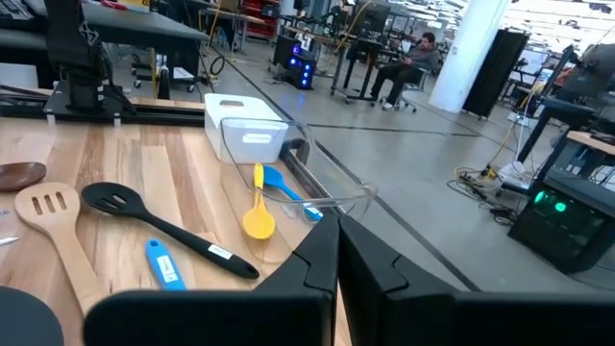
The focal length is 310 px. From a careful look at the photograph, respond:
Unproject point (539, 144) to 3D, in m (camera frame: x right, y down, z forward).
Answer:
(2.863, -0.370, 3.833)

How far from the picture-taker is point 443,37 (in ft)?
18.063

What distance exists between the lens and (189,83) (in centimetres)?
359.5

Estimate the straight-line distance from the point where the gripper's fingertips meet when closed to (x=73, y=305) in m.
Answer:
0.313

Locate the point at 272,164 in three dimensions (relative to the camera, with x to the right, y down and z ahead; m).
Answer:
(-0.072, -0.020, 0.644)

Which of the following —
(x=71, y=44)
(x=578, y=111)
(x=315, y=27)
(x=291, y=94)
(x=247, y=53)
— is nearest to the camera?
(x=71, y=44)

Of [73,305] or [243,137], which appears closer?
[73,305]

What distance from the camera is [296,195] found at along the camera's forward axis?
539 mm

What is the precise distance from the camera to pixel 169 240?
1.294 ft

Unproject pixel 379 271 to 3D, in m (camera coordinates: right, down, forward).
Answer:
(0.015, 0.020, 0.065)

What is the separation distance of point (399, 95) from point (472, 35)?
1.549 meters

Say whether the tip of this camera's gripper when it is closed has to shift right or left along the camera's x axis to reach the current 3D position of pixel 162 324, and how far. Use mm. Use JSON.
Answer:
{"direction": "left", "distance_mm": 27}

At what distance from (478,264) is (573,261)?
74.4 centimetres

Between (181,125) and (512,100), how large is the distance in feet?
22.635

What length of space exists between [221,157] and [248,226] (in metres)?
0.199

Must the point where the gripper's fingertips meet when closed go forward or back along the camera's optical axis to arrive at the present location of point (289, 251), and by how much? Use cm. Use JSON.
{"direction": "forward", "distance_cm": 32.4}

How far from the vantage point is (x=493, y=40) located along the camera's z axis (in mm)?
5337

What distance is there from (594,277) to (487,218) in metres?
0.762

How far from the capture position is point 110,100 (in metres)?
0.667

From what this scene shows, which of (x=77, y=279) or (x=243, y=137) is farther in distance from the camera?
(x=243, y=137)

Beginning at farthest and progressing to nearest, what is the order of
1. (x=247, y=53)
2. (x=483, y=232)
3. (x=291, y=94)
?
(x=247, y=53) → (x=291, y=94) → (x=483, y=232)

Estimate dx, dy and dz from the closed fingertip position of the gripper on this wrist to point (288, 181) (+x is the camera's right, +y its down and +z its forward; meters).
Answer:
(-0.047, -0.006, 0.496)

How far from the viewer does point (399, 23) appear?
5.393 meters

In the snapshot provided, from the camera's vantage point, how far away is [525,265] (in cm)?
215.5

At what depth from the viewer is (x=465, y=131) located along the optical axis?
5208 mm

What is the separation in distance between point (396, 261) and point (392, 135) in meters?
4.267

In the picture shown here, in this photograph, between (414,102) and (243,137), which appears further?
(414,102)
